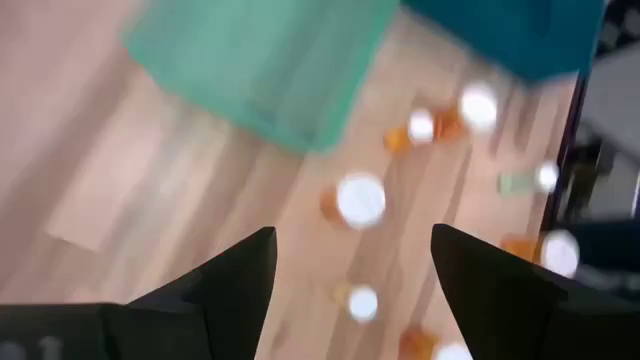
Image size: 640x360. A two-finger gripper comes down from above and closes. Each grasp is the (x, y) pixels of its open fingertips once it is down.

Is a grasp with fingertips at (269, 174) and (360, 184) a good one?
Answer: No

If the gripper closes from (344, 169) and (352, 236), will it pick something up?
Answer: Yes

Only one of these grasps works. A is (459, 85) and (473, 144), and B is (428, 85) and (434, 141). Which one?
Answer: A

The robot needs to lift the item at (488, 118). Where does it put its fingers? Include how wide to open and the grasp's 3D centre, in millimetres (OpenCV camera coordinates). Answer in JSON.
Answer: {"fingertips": [[449, 90], [470, 140]], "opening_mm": 59, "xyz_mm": [151, -74, 354]}

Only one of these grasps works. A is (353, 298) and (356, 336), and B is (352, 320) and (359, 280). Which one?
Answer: B

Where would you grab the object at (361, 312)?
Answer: [[346, 322], [369, 279]]

